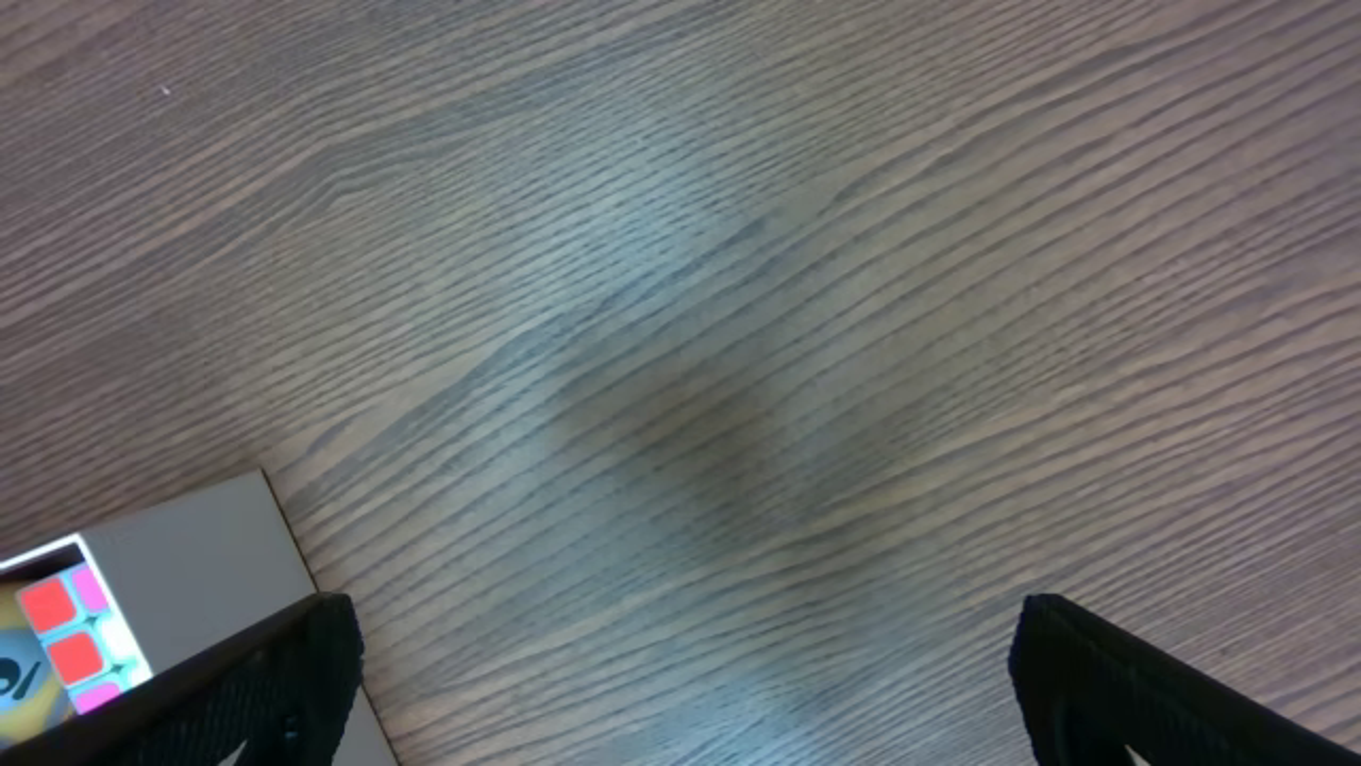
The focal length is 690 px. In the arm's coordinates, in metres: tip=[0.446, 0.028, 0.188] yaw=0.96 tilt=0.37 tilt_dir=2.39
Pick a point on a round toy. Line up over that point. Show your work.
Round toy: at (35, 705)
Spot straight below the gripper: (652, 434)
Gap right in the picture ≈ -0.222 m
Gap up in the picture ≈ -0.092 m
Picture right, in the arm's axes = (cos(yaw), sin(yaw)) = (cos(0.96), sin(0.96)) = (0.574, 0.819)
Picture up, in the arm's axes = (-sin(yaw), cos(yaw)) = (-0.819, 0.574)
Move = gap right * picture right + gap up * picture up = -0.222 * (0.574, 0.819) + (-0.092) * (-0.819, 0.574) = (-0.052, -0.235) m
Target = tip + move = (0.446, 0.028) + (-0.052, -0.235) = (0.394, -0.207) m
Length of the move = sqrt((-0.052)^2 + (-0.235)^2) = 0.241 m
Lined up before the move (within 0.02 m)? 0.241 >= 0.02, so no
